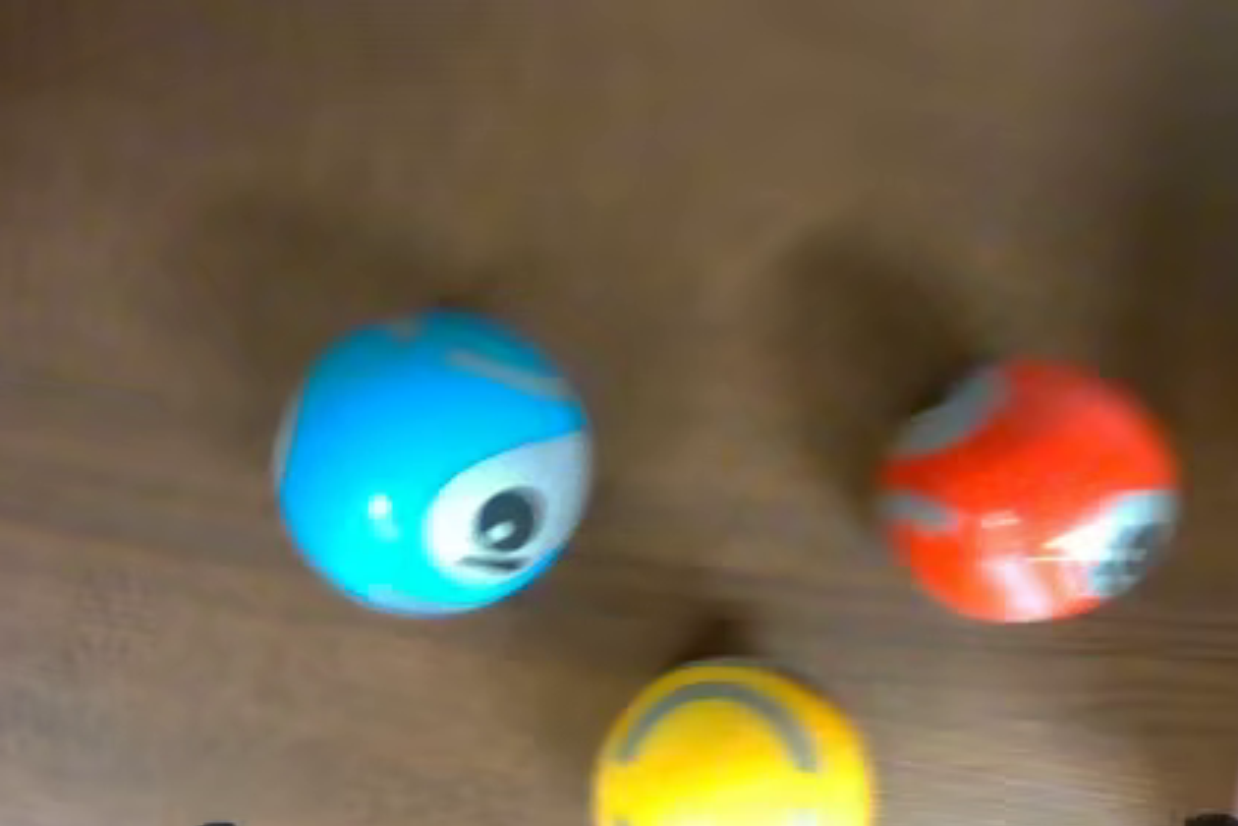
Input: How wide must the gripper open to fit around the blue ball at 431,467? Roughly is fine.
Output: 0.06m
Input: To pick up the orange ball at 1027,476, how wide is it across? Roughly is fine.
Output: 0.06m
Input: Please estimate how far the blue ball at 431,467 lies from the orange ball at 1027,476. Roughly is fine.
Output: 0.12m
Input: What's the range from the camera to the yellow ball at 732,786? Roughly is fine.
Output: 0.19m
